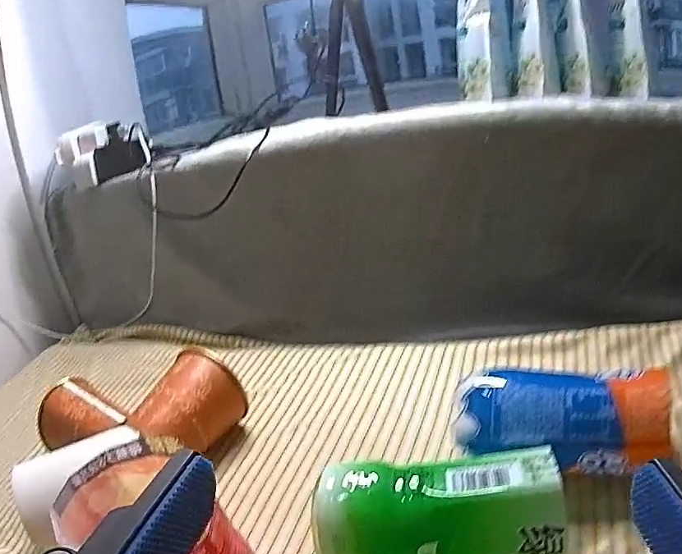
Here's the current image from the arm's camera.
Is the spot at pixel <393, 176> more in the foreground than the spot at pixel <233, 295>?

yep

Between the spot at pixel <197, 52> and the spot at pixel <347, 130>, what's the distance? Give it in cm.

90.4 centimeters

Given 200 centimeters, is the spot at pixel <102, 63> nearer the camera than that?

yep

Is the spot at pixel <347, 130> out past 84 centimeters from the camera?

nope

Tell me how far into the scene the spot at pixel <306, 541> sits, measured from the camera. Give it in cm.

It's about 26.7 centimeters away.

Need to know if the spot at pixel <208, 196> is further from the camera than the spot at pixel <197, 52>.

nope

Please estimate how far the spot at pixel <233, 295> lies from the spot at pixel <102, 63>. Give it in cm.

It's about 54.5 centimeters.

